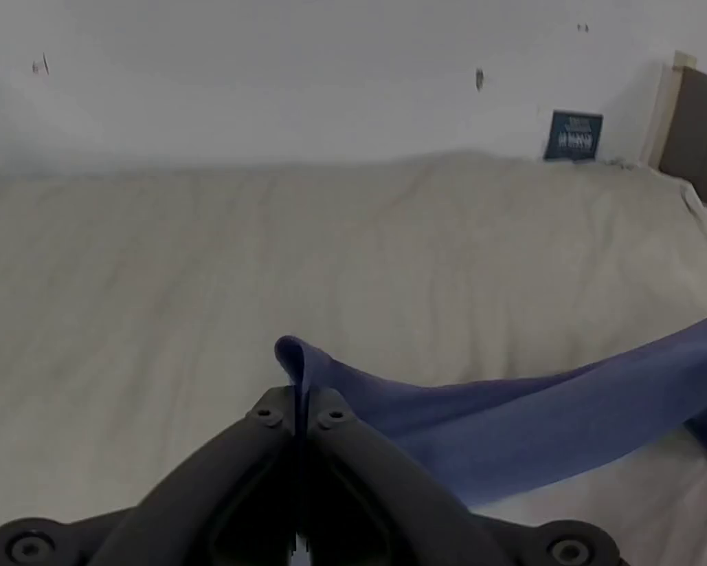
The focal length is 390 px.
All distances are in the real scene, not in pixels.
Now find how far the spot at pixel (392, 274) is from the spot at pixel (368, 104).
44.6 cm
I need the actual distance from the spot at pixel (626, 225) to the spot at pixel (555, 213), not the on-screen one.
15.2 cm
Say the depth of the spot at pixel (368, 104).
75.9 cm
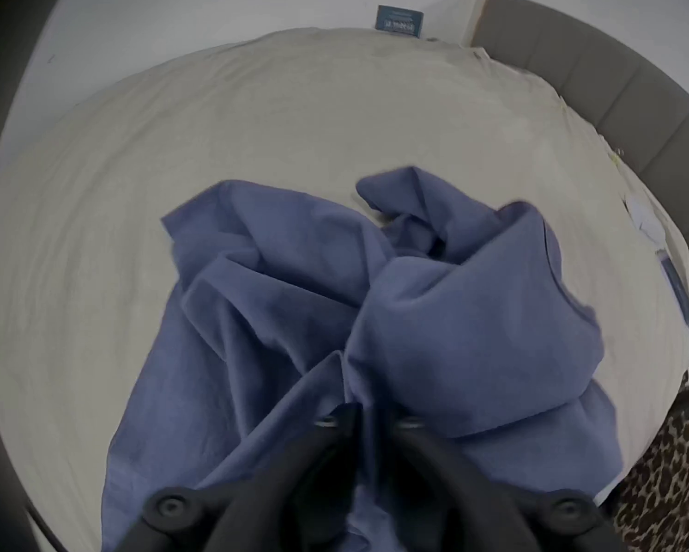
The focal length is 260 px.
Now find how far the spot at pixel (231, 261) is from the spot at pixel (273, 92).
27.7 cm
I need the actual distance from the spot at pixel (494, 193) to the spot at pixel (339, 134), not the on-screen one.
16.4 cm
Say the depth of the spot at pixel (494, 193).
22.0 cm
